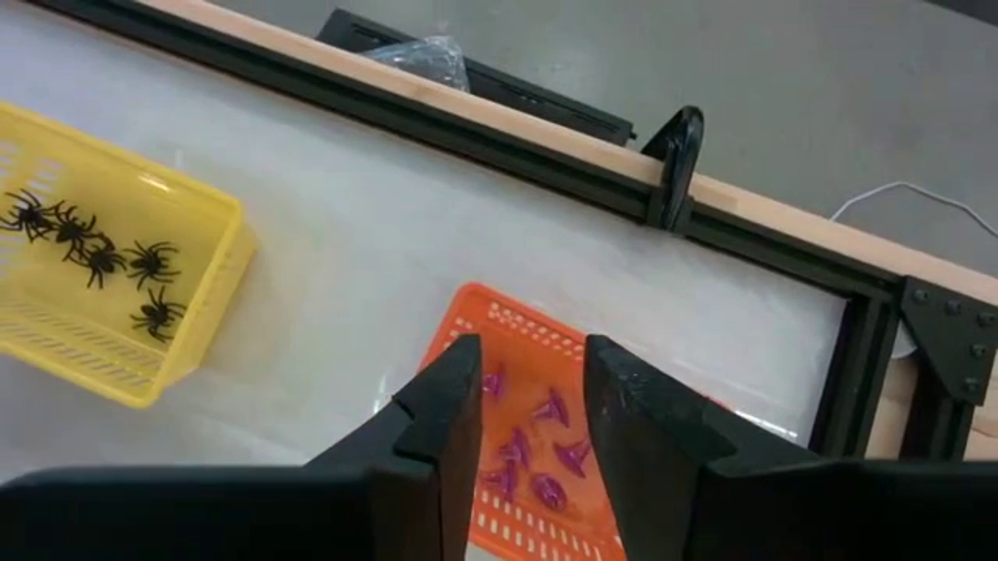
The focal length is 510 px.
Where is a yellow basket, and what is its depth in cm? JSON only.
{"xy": [70, 329], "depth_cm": 28.5}
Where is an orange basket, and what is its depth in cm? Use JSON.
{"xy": [559, 529], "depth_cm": 29.0}
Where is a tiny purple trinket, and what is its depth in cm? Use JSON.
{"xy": [552, 410], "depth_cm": 30.1}
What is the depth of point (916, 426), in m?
0.302
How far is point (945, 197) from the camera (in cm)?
117.4
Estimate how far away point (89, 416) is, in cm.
29.7
